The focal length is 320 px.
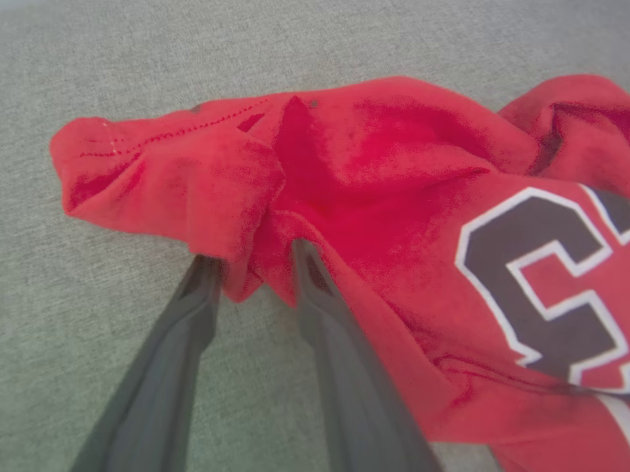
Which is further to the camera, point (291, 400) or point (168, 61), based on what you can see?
point (168, 61)

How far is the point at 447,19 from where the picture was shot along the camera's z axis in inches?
7.55

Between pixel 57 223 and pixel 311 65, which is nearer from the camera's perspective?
pixel 57 223

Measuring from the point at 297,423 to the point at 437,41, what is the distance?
200 mm

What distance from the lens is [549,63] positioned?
0.634 ft

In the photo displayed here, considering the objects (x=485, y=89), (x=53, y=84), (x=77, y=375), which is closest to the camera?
(x=77, y=375)

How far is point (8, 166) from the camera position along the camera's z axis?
11.4 centimetres

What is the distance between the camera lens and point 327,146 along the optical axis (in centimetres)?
11.7

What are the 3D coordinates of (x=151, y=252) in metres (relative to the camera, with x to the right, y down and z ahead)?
(-0.062, 0.006, 0.115)

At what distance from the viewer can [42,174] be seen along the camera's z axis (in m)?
0.115

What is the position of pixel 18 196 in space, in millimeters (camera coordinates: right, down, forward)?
(-118, -15, 111)

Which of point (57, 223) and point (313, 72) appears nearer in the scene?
point (57, 223)

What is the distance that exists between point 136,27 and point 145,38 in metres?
0.010

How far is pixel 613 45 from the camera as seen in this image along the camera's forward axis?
21.4 centimetres

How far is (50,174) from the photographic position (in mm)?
116

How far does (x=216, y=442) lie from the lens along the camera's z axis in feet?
0.338

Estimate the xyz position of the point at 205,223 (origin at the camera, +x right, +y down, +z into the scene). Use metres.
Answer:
(-0.032, -0.004, 0.090)

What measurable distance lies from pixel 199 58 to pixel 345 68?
0.073 metres

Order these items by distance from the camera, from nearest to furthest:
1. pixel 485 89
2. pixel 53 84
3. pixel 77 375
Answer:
pixel 77 375 → pixel 53 84 → pixel 485 89

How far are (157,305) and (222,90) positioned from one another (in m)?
0.101

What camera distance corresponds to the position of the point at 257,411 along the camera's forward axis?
0.356 feet

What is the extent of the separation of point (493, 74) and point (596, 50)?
0.087 metres

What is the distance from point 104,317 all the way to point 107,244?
0.027 m
